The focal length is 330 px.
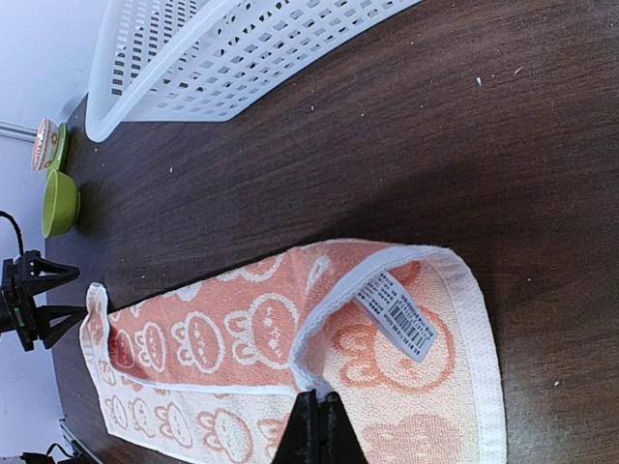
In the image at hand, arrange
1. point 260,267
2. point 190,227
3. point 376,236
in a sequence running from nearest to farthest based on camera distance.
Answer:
point 376,236
point 260,267
point 190,227

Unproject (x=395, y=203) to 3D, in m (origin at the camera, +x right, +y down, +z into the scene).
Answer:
(0.043, -0.014, 0.173)

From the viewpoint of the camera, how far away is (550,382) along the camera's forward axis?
11.9 centimetres

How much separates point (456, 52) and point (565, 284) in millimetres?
137

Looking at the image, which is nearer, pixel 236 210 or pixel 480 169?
pixel 480 169

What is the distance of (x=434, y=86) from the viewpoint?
0.164m

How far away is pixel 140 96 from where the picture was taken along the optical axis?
0.136m

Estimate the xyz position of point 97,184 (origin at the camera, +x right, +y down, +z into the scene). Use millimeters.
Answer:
(-315, -67, 401)

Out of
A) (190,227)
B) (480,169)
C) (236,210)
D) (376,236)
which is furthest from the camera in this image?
(190,227)

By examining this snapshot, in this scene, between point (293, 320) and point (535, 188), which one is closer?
point (535, 188)

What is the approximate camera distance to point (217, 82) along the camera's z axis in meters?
0.177

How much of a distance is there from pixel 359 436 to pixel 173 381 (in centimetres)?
18.1

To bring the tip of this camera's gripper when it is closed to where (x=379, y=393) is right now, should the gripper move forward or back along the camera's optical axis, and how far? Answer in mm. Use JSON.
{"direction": "forward", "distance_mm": 73}

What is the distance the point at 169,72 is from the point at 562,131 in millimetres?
200

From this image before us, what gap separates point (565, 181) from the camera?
0.125 metres

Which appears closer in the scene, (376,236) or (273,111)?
(376,236)

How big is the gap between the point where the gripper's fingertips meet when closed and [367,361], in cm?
8.5

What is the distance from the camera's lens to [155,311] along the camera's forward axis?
27.0 cm

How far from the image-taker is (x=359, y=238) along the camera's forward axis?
0.182 metres

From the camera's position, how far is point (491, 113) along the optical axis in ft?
0.480

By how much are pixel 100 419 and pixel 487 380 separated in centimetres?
54.1

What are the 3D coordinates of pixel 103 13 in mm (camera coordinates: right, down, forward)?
(-336, -345, 366)

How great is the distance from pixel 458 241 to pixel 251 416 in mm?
186

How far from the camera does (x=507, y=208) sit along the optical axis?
0.141 meters

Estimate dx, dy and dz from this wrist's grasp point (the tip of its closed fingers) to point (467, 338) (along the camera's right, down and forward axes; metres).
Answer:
(0.074, -0.001, 0.052)

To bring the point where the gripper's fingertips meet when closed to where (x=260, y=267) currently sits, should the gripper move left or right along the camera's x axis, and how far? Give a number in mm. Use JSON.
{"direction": "left", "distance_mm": 36}

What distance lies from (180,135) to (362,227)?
20.7cm
